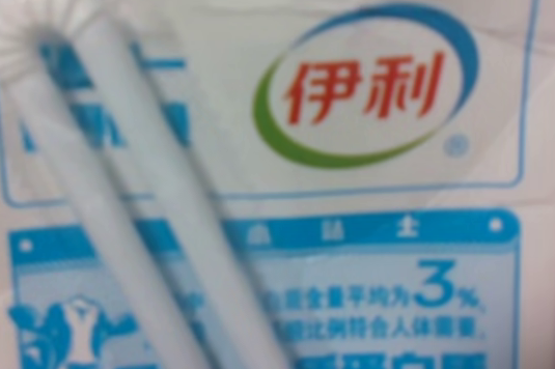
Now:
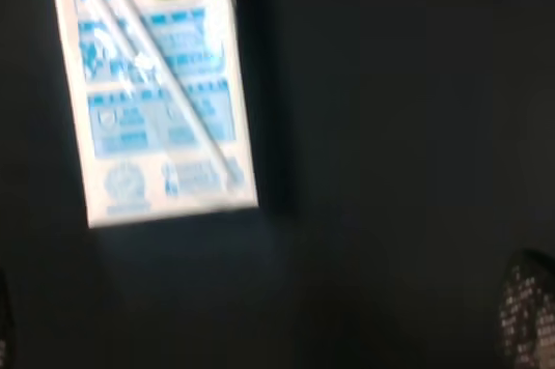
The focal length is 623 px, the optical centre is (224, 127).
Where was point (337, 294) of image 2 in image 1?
out of view
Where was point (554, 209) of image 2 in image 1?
out of view
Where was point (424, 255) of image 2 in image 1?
out of view
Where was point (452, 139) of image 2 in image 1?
out of view
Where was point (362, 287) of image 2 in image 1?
out of view
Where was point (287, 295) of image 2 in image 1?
out of view
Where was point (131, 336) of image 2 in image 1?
out of view
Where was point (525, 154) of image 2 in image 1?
out of view
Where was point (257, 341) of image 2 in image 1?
out of view
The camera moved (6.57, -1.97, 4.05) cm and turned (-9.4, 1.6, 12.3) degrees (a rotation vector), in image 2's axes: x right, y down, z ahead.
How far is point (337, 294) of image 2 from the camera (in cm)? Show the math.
Match in image 1: out of view, so can't triangulate
Estimated depth: about 28.4 cm
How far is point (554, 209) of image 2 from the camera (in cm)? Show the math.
Match in image 1: out of view, so can't triangulate
Estimated depth: about 29.3 cm
